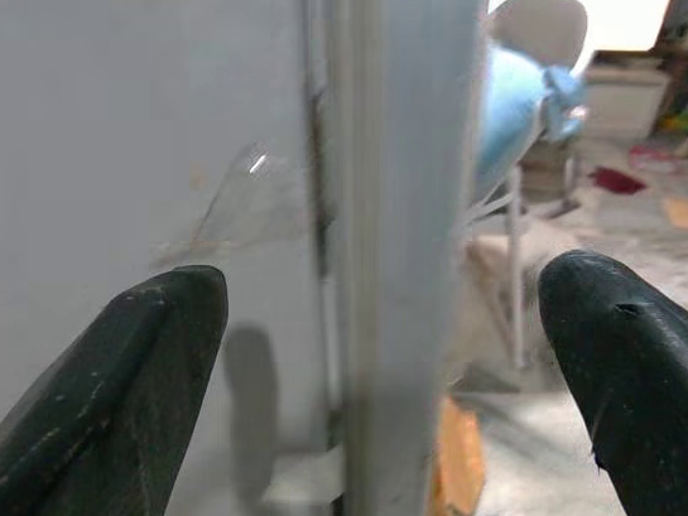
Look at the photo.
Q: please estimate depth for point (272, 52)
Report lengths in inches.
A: 4 inches
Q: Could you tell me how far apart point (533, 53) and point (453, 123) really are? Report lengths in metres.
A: 0.91 metres
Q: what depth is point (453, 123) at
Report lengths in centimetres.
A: 11 centimetres
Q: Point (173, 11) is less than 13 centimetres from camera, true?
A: yep
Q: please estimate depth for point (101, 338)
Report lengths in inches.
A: 3 inches
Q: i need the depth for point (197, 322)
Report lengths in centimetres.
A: 8 centimetres
